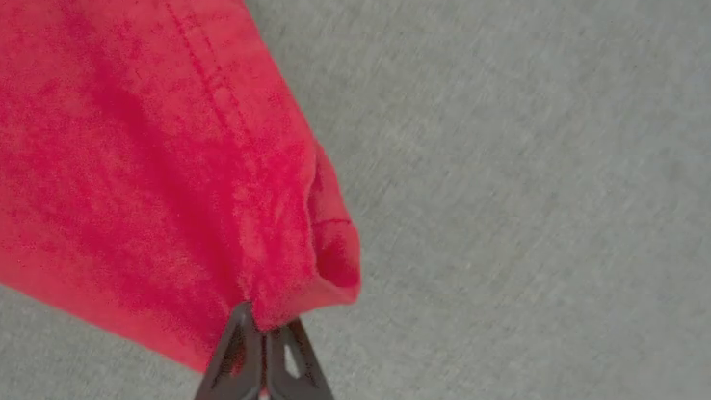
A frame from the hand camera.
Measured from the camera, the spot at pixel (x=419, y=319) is 0.199 metres away.
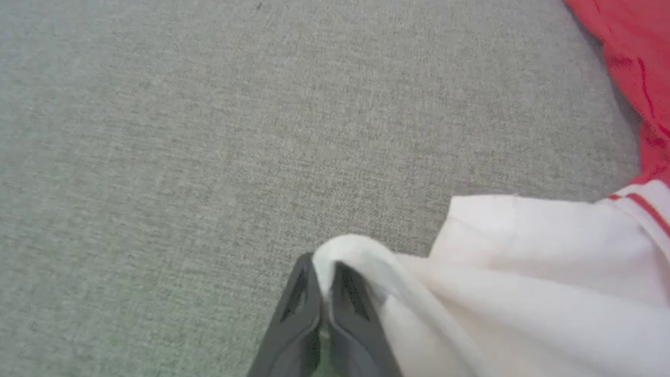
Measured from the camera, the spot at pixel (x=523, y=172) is 0.123 metres away.
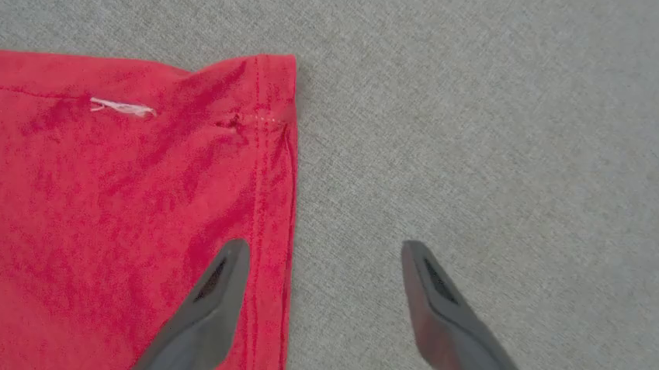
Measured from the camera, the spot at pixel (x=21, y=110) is 0.174 metres away.
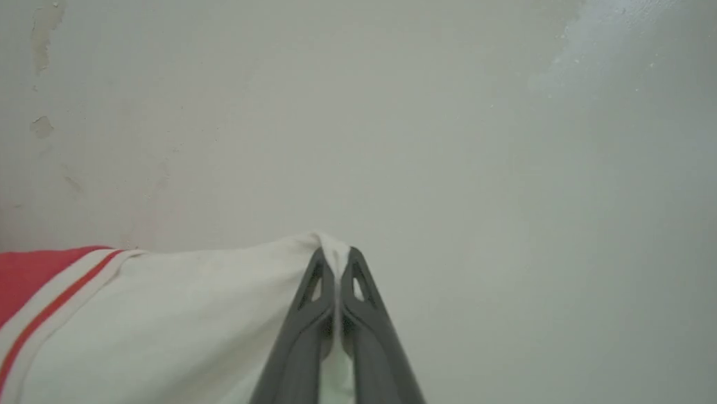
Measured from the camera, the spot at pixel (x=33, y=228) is 0.234 metres away.
